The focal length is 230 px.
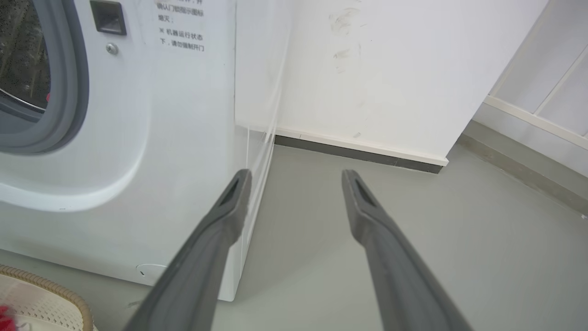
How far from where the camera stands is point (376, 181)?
831 mm

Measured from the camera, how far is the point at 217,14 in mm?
139

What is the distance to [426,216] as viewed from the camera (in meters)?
0.725

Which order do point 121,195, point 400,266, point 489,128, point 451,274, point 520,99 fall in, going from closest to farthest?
point 400,266 < point 121,195 < point 451,274 < point 520,99 < point 489,128

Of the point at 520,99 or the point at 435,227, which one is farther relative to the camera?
the point at 520,99

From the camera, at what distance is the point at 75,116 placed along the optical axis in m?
0.221

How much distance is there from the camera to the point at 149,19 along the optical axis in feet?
0.469

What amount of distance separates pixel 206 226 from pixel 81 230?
14.70 inches

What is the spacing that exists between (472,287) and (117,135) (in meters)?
0.790

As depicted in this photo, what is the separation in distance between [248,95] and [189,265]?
0.609 ft

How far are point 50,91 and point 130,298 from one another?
1.348ft

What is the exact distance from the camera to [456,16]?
1.984 feet

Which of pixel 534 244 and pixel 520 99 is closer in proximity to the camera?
pixel 534 244

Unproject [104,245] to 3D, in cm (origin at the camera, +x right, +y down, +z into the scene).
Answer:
(-29.4, 12.9, 34.1)

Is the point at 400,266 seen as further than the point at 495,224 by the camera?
No

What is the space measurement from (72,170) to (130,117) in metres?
0.142

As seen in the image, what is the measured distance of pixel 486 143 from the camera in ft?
3.560

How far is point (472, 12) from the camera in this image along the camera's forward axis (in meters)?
0.593

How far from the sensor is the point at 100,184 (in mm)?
274

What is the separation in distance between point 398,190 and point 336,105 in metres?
0.378

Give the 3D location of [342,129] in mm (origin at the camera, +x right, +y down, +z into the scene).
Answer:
(187, -128, 860)

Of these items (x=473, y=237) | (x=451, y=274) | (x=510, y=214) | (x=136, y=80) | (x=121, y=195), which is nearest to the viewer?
(x=136, y=80)

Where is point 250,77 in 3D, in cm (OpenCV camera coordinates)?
(-4.1, -8.2, 21.6)
